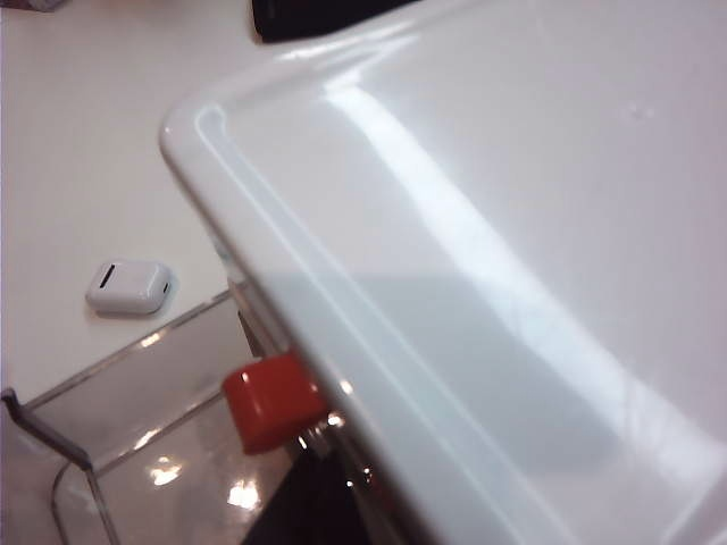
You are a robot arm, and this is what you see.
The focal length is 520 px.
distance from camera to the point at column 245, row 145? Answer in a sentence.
I'd say 10.3 cm.

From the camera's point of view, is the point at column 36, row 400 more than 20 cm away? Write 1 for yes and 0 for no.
1

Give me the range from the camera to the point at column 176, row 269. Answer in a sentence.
I'd say 41.6 cm.

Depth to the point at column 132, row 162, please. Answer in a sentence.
The camera is 50.6 cm from the point at column 132, row 162.

